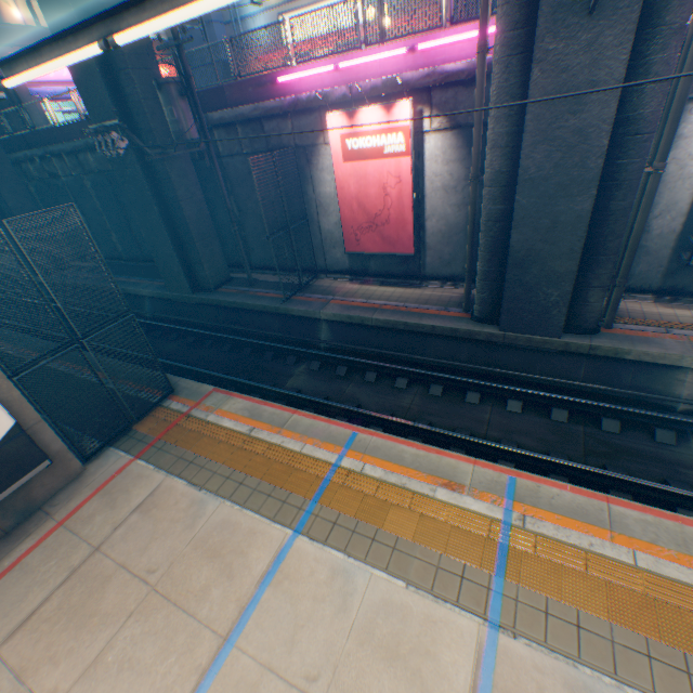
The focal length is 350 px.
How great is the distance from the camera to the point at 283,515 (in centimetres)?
600

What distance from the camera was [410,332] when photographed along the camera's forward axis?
36.4ft

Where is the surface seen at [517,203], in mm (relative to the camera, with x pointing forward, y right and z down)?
(7840, 3859, -3246)

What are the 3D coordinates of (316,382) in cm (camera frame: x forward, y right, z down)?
(1091, -94, 114)

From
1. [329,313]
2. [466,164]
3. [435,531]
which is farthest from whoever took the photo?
[329,313]

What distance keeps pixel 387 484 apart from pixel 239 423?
375 cm

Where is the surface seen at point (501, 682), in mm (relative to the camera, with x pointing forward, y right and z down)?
(3934, 1764, 3817)

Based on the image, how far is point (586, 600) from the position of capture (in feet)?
14.6

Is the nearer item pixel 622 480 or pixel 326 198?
pixel 622 480

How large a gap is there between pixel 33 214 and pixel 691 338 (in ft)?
46.9

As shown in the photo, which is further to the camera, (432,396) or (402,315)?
(402,315)

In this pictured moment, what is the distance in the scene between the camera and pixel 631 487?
21.9 ft

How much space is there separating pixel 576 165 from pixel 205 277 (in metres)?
13.3

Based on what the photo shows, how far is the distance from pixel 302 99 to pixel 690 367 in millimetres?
12958

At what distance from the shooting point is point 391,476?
250 inches

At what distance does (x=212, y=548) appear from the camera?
5668 mm

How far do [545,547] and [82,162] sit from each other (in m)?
24.0

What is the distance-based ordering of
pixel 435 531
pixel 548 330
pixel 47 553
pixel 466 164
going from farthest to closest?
pixel 466 164 > pixel 548 330 > pixel 47 553 > pixel 435 531

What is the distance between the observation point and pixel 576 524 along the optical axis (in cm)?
525

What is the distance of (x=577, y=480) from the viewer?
23.3ft

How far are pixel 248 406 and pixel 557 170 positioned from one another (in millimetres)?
8616

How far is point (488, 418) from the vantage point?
8.77 m

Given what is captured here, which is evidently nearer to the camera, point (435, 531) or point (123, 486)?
point (435, 531)
